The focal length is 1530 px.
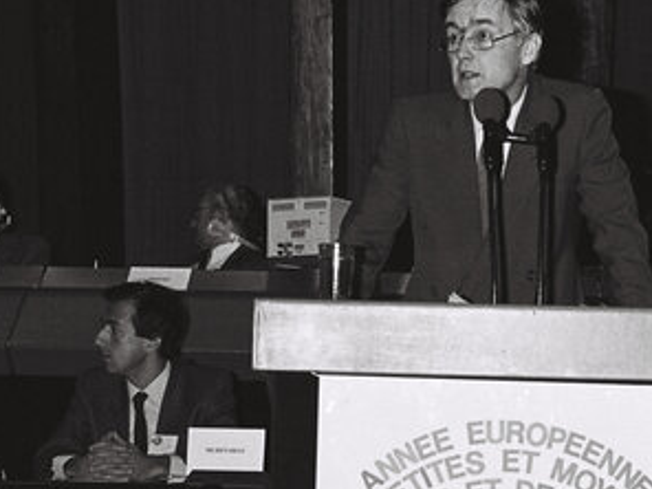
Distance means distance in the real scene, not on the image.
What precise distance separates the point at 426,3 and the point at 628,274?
18.6ft

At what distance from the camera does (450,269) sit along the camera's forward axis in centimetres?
269

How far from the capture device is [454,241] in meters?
2.70

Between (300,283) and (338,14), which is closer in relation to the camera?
(300,283)

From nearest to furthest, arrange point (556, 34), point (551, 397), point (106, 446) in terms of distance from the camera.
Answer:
point (551, 397) < point (106, 446) < point (556, 34)

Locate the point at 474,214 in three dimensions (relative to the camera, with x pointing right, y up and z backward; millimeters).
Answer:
(260, 52, -2674)

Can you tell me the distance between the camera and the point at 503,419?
1545mm

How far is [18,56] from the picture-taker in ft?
27.7

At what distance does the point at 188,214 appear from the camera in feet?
27.3

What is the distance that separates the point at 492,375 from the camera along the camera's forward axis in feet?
4.96

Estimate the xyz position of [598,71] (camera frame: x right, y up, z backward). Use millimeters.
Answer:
(1318, 841, -7380)

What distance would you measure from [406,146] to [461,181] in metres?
0.12

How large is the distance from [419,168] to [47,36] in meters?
5.66

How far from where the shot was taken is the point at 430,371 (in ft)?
4.98

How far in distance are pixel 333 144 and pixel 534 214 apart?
4.98 m

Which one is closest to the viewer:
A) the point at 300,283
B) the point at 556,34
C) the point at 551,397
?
the point at 551,397

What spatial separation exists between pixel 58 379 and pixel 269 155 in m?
2.95

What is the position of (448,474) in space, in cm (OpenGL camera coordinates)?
(12, -23, -154)

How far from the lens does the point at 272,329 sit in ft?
5.00

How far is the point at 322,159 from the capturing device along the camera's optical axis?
24.7 ft

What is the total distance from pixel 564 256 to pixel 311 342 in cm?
134

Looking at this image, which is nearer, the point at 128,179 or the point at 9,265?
the point at 9,265
